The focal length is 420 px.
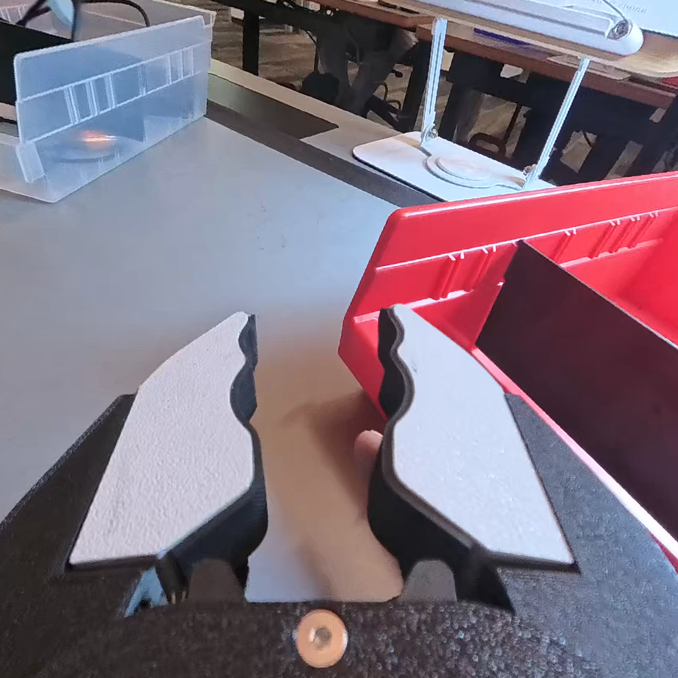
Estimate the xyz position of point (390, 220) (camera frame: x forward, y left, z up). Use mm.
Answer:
(177, -20, 49)

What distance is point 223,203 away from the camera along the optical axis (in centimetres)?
36.6

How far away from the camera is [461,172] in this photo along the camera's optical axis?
1.581ft

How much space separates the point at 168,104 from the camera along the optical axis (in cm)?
42.4

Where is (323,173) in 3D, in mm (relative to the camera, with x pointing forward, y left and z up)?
(446, 20, 174)

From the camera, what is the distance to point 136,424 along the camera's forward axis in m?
0.08

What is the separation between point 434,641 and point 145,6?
616 mm

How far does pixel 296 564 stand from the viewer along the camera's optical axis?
6.64 inches

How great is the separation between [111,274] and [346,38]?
5.951 ft

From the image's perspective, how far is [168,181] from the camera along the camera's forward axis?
377 mm

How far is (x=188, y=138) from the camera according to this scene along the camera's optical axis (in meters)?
0.45

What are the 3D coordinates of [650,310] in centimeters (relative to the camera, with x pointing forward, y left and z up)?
(34.7, -24.5, 2.2)

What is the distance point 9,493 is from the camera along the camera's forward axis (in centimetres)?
16.7

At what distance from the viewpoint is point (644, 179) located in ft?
0.88
